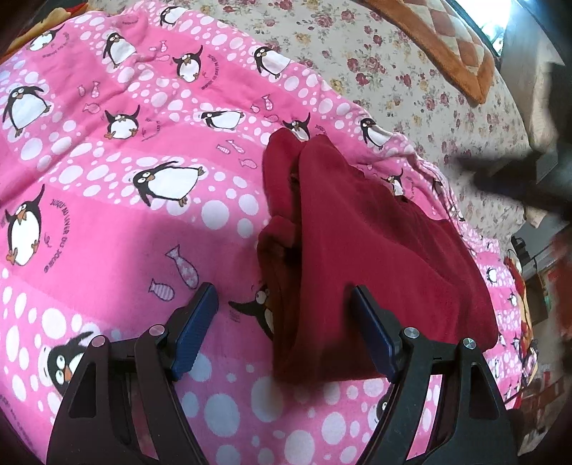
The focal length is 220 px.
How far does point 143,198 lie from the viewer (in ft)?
0.40

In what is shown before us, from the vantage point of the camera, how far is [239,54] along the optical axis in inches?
8.66

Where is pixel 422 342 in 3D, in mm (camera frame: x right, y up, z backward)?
(51, -39, -62)

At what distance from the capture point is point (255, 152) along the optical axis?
21.7cm

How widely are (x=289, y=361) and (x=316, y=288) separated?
0.04 meters

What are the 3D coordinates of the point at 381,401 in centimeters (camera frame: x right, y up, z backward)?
(6.5, -11.1, -10.4)

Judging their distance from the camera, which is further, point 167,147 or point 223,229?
point 167,147

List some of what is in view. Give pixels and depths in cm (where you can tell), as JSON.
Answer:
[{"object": "dark red small garment", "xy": [343, 243], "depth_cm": 12.8}, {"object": "pink penguin-print blanket", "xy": [106, 221], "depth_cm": 10.1}, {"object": "floral bedsheet", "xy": [393, 72], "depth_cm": 26.9}, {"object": "orange patchwork cushion", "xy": [450, 40]}]

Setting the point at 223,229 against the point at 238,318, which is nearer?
the point at 238,318

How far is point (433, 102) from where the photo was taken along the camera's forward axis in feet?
0.99

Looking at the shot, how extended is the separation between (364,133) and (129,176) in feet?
0.98

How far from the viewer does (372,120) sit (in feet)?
0.89

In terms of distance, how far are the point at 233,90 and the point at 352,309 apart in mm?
287

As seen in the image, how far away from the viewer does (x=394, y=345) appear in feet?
0.21

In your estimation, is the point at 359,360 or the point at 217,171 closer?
the point at 359,360

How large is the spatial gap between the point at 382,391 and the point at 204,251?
14.9 cm

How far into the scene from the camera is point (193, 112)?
217 mm

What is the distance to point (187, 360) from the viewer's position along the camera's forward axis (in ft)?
0.22
